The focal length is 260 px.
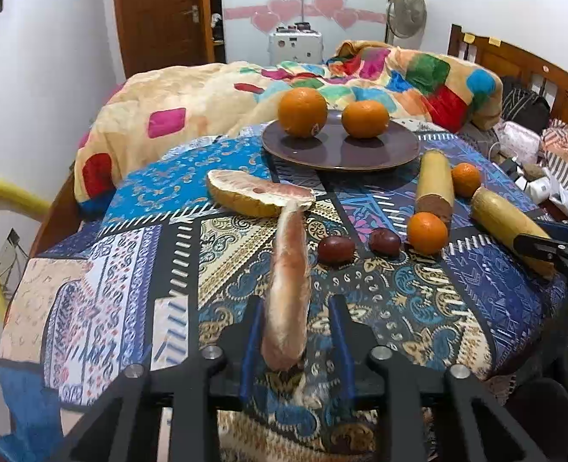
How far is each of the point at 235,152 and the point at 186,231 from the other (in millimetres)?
140

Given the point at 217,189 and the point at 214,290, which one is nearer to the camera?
the point at 214,290

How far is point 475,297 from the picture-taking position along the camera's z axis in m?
0.145

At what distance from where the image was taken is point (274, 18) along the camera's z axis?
4.969 ft

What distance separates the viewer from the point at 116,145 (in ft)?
1.698

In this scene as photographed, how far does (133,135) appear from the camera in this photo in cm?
51.6

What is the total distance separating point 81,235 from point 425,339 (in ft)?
1.951

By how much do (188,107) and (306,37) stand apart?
1.341 meters

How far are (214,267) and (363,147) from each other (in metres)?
0.227

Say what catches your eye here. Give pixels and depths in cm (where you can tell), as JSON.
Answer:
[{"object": "brown plate", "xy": [340, 155], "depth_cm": 28.9}, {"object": "patterned tablecloth", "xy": [126, 251], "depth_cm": 20.4}, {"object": "colourful quilt", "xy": [195, 97], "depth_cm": 56.2}, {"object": "pink pomelo wedge", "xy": [287, 290]}]

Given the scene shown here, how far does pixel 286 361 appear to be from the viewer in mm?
108

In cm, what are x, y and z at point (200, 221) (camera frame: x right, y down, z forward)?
(-7.5, -0.9, 22.8)

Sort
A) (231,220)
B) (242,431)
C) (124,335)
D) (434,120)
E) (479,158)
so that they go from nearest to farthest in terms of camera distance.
(242,431) < (124,335) < (231,220) < (479,158) < (434,120)

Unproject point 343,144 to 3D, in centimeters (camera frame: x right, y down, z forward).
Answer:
(7.4, -10.7, 31.0)

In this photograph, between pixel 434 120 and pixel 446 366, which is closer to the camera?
pixel 446 366

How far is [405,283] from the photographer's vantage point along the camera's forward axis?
16.2 centimetres

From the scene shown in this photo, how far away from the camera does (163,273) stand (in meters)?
0.185

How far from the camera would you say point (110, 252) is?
0.205 m
